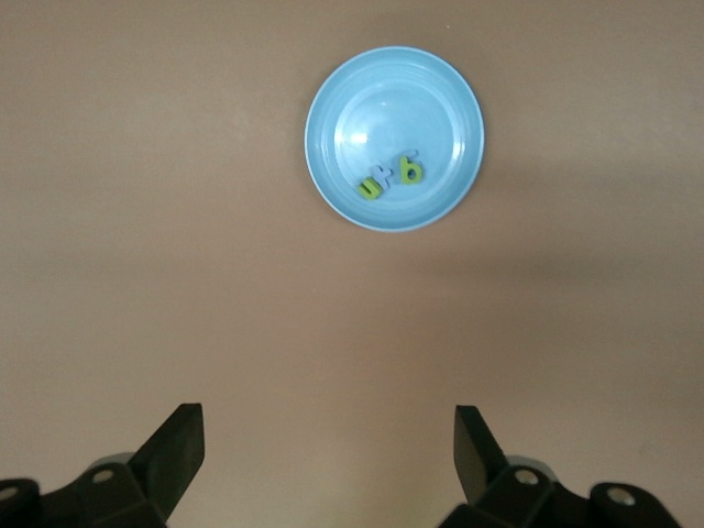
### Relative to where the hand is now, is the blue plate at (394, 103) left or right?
Right.

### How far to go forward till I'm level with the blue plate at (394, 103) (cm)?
34.2cm.

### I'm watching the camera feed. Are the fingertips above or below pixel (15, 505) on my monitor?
Above.

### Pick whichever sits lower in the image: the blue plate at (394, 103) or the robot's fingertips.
The robot's fingertips.

